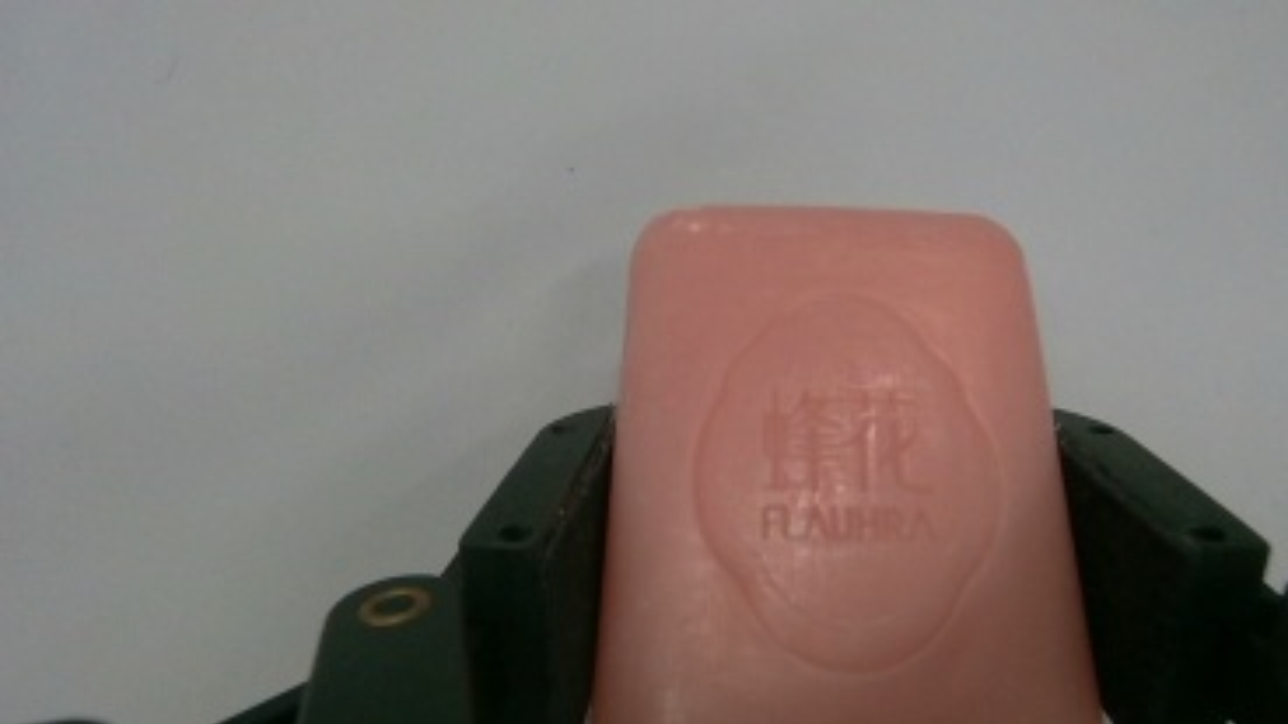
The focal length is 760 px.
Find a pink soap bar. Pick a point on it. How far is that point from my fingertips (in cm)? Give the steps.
Where the fingertips would meet: pixel (807, 470), depth ~ 11.4 cm
Pink soap bar: pixel (848, 694), depth ~ 6.9 cm
Ahead = object depth - fingertip depth = 6.9 - 11.4 = -4.5 cm
Right of the fingertips ~ 0.0 cm
Down from the fingertips ~ 1.7 cm
Total distance = sqrt(ahead**2 + right**2 + down**2) = sqrt((-4.5)**2 + 0.0**2 + 1.7**2) = 4.8 cm
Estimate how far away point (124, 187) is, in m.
0.131
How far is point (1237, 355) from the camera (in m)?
0.123
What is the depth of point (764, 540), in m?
0.073
